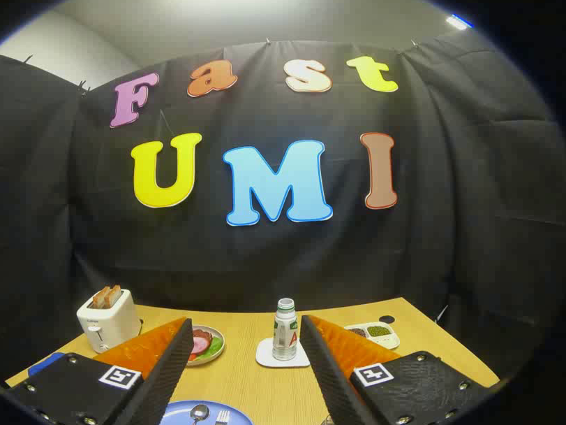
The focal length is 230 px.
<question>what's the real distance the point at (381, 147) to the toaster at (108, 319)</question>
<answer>103 cm</answer>
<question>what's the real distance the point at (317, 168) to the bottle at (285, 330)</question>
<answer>57 cm</answer>
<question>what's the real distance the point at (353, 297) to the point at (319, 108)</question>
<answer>80 cm</answer>
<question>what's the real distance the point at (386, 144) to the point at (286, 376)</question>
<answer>87 cm</answer>
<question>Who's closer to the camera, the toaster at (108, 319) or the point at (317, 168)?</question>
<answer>the toaster at (108, 319)</answer>
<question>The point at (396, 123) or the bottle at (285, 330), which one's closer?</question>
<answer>the bottle at (285, 330)</answer>
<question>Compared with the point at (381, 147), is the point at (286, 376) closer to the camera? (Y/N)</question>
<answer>Y</answer>
